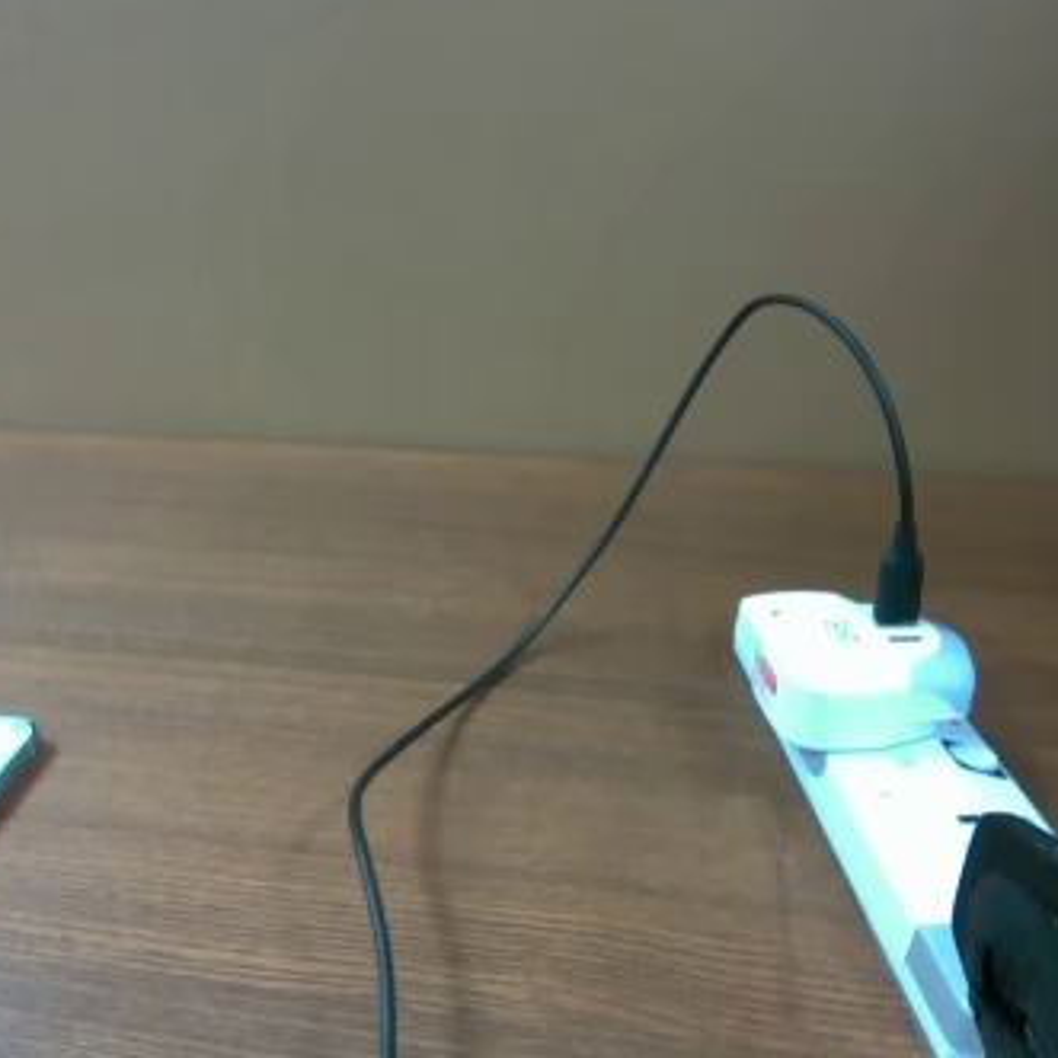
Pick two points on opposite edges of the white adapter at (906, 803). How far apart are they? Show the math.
Physical size ≈ 6.3 cm
Opposite edges: (831, 841), (995, 760)
Apparent size = √((995 - 831)² + (841 - 760)²) = 183 px
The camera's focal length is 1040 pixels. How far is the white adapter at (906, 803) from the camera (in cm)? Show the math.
Depth = focal length × physical size / apparent size = 1040 × 6.3 / 183 = 35.8 cm
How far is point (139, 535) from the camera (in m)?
0.549
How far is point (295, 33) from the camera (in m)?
0.560
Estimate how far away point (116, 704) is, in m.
0.417
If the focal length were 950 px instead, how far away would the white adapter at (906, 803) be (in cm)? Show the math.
Depth = focal length × physical size / apparent size = 950 × 6.3 / 183 = 32.7 cm
